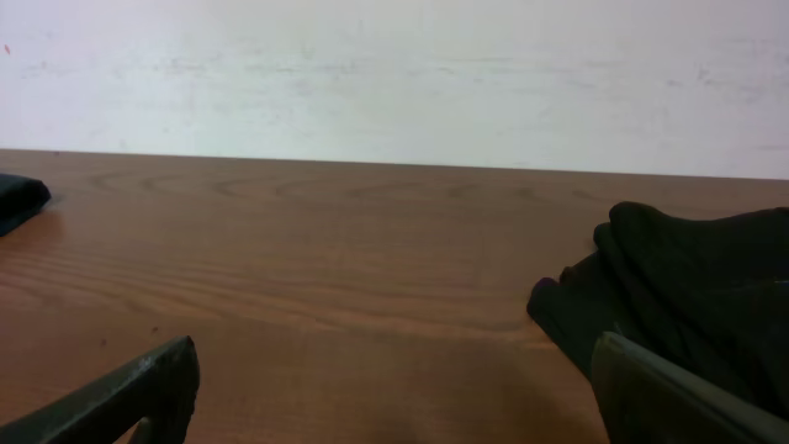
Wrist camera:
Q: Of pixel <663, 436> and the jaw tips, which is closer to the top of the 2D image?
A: The jaw tips.
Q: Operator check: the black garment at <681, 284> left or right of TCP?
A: Right.
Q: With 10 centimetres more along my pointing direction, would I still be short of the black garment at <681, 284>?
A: Yes.
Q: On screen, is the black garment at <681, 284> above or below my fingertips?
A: Above.
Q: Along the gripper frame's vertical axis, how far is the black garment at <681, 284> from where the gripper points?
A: Down: 10.7 centimetres.
